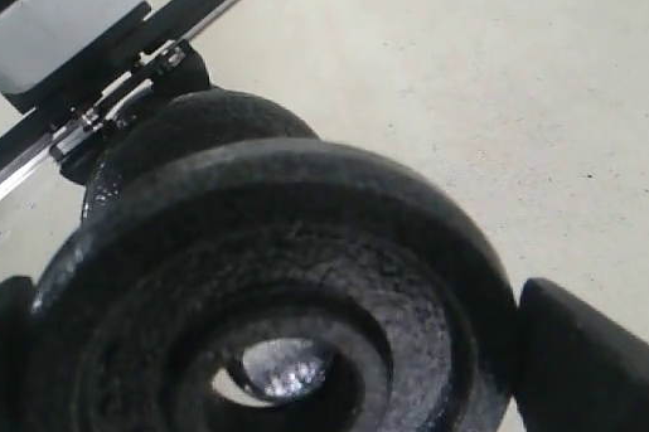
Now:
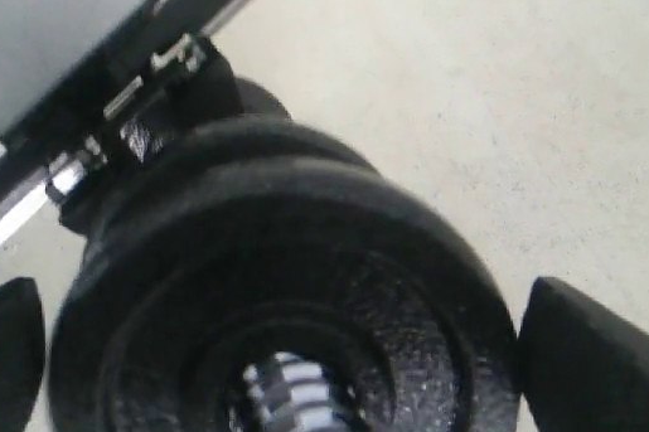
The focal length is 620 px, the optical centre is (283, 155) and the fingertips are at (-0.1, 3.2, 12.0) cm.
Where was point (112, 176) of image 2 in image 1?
[105, 138]
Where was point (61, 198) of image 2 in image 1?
[61, 157]
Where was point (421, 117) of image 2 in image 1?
[374, 126]
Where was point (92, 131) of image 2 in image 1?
[92, 105]
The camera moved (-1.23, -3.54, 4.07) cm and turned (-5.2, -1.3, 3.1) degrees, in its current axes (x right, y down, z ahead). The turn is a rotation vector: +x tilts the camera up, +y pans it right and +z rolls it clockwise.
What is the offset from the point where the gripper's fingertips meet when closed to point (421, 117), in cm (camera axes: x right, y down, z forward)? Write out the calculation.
Match in image 1: (374, 126)
Lens distortion: small
Without the rotation = (374, 126) rotated by (5.2, 1.3, -3.1) degrees = (386, 64)
Parallax in y = 64 - 117 = -53 px
Pixels from centre = 64 - 155 = -91 px
Depth = (focal length · move down - pixels from centre · move ahead) / parallax = (620 · (-3.54) - (-91) · 4.07) / (-53) = (-2194.8 - (-370.37)) / (-53) = -1824.43 / (-53) = 34.4 cm
Right of the camera = (x - centre x) · depth / focal length = (421 - 283) · 34.4 / 620 = 7.7 cm
Down from the camera = (y - centre y) · depth / focal length = (117 - 155) · 34.4 / 620 = -2.1 cm
Offset = (right, down, depth) - fingertips = (7.7, -2.1, 34.4) - (-0.1, 3.2, 12.0) = (7.8, -5.3, 22.4) cm
Between the fingers? no
